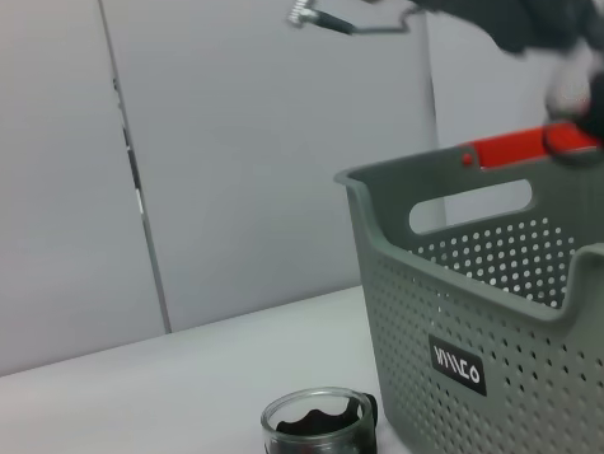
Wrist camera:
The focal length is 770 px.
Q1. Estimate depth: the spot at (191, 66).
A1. It's about 850 mm away.

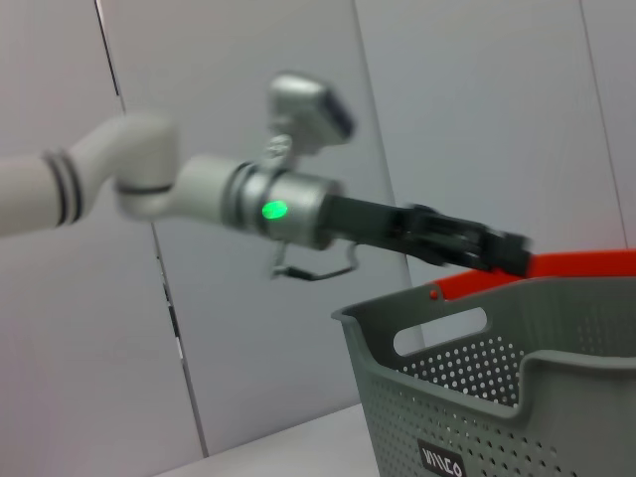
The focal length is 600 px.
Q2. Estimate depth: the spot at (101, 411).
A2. It's about 810 mm away.

